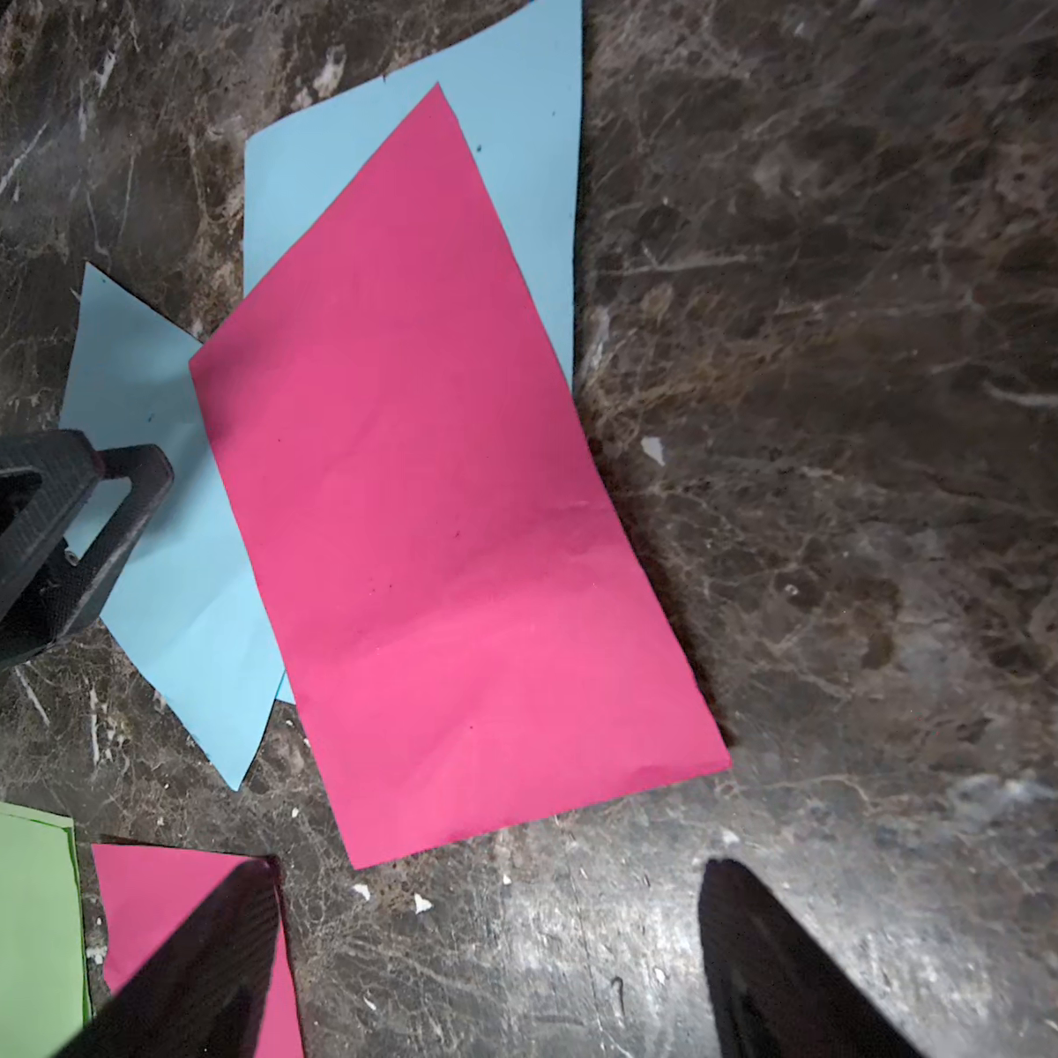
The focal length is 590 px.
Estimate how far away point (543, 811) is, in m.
0.18
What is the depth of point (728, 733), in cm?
15.3
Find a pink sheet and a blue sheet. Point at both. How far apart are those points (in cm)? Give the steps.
Pink sheet: pixel (495, 685), depth: about 18.6 cm
Blue sheet: pixel (506, 75), depth: about 17.7 cm
Offset in the image plane: about 17.1 cm
Depth offset = 18.6 - 17.7 = 0.9 cm
Straight-line distance = sqrt(offset in the image plane^2 + depth offset^2) = sqrt(17.1^2 + 0.9^2) = 17.1 cm
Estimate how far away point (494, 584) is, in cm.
18.3
